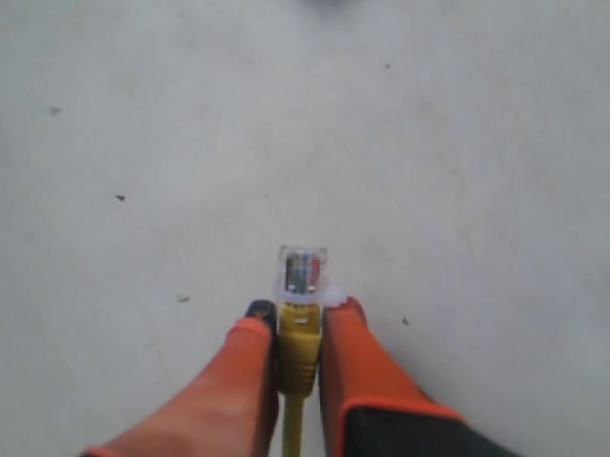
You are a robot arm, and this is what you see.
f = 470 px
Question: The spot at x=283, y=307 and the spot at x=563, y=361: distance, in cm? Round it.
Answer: Straight line: 10 cm.

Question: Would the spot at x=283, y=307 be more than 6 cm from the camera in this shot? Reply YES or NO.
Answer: YES.

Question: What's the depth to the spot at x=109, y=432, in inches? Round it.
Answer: That's 7 in.

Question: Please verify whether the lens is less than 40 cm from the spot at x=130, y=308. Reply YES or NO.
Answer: YES.

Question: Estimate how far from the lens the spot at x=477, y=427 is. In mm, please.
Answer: It's roughly 154 mm from the lens.

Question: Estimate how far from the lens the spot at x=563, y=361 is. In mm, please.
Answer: It's about 148 mm away.

